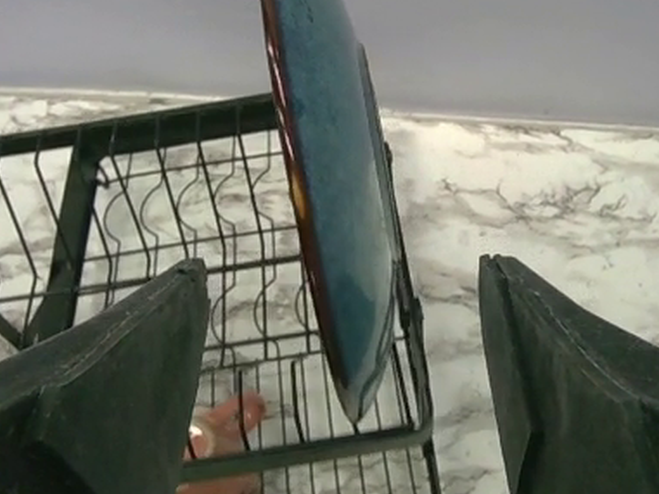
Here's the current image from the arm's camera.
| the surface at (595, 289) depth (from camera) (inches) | 22.5 |
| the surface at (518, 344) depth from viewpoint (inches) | 4.6 |
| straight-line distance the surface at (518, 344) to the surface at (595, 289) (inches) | 19.6 |
